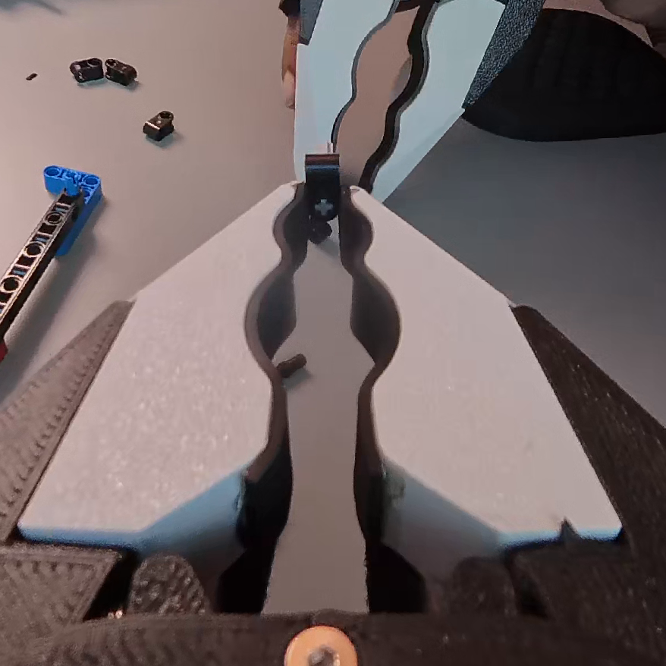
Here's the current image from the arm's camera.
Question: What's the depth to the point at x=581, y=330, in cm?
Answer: 26.1 cm

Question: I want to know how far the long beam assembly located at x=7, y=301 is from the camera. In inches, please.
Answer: 7.8 in

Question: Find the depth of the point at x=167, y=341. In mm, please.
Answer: 89 mm

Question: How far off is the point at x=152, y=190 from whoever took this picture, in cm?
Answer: 25.7 cm

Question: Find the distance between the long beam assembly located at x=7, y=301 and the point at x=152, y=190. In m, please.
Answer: 0.083 m

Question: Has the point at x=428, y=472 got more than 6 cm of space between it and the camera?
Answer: yes

